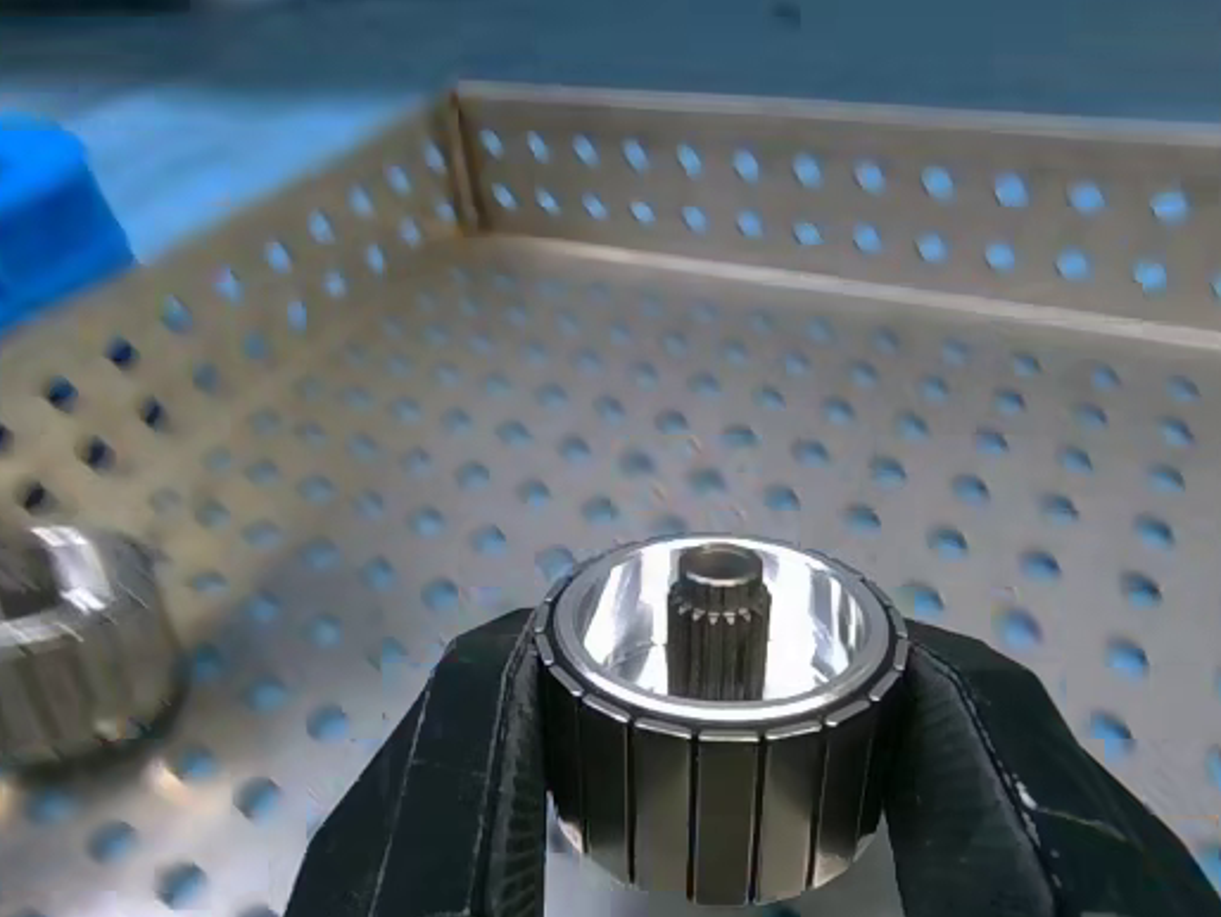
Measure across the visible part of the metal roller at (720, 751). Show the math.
True span ≈ 3.4 cm
Edges: (720, 540), (720, 903)
Span in the image = 903 - 540 = 363 px
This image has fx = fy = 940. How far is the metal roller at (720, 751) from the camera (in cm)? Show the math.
Depth = focal length * true span / span in the image = 940 * 3.4 / 363 = 8.8 cm
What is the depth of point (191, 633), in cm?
16.0
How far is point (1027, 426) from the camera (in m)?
0.178
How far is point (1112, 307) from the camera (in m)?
0.201
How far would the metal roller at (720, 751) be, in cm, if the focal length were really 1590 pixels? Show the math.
Depth = focal length * true span / span in the image = 1590 * 3.4 / 363 = 14.9 cm
